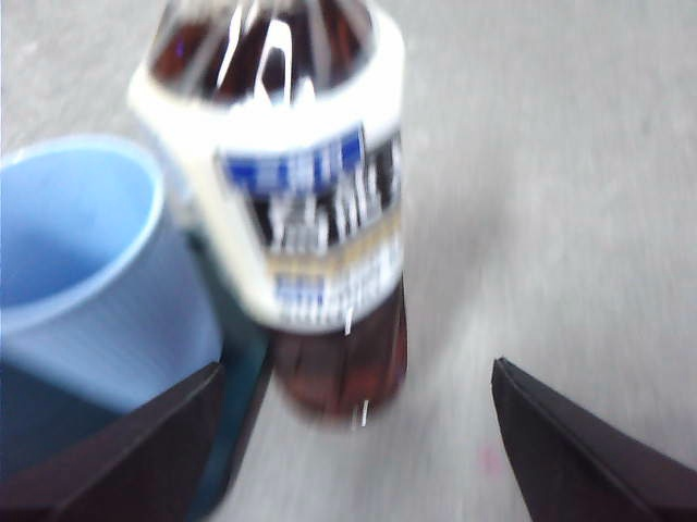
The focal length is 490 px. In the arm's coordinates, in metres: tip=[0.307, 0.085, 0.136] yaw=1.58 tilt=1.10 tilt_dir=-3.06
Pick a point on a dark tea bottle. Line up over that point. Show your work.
Dark tea bottle: at (289, 208)
Where the gripper would land: (394, 504)
Error right in the image: about -0.011 m
Error up in the image: about 0.020 m
Image right, in the arm's axes = (cos(yaw), sin(yaw)) = (cos(1.58), sin(1.58)) = (-0.009, 1.000)
Image up, in the arm's axes = (-sin(yaw), cos(yaw)) = (-1.000, -0.009)
Move = error right * image right + error up * image up = -0.011 * (-0.009, 1.000) + 0.020 * (-1.000, -0.009) = (-0.020, -0.011) m
New position = tip + move = (0.307, 0.085) + (-0.020, -0.011) = (0.287, 0.074) m
Length of the move = sqrt((-0.020)^2 + (-0.011)^2) = 0.023 m
Lined up before the move (within 0.02 m)? 0.023 >= 0.02, so no
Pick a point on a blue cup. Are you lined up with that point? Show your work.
Blue cup: at (82, 273)
Where the gripper would land: (394, 504)
Error right in the image: about -0.133 m
Error up in the image: about 0.083 m
Image right, in the arm's axes = (cos(yaw), sin(yaw)) = (cos(1.58), sin(1.58)) = (-0.009, 1.000)
Image up, in the arm's axes = (-sin(yaw), cos(yaw)) = (-1.000, -0.009)
Move = error right * image right + error up * image up = -0.133 * (-0.009, 1.000) + 0.083 * (-1.000, -0.009) = (-0.082, -0.134) m
New position = tip + move = (0.307, 0.085) + (-0.082, -0.134) = (0.225, -0.049) m
Length of the move = sqrt((-0.082)^2 + (-0.134)^2) = 0.157 m
Lined up (within 0.02 m)? 0.157 >= 0.02, so no
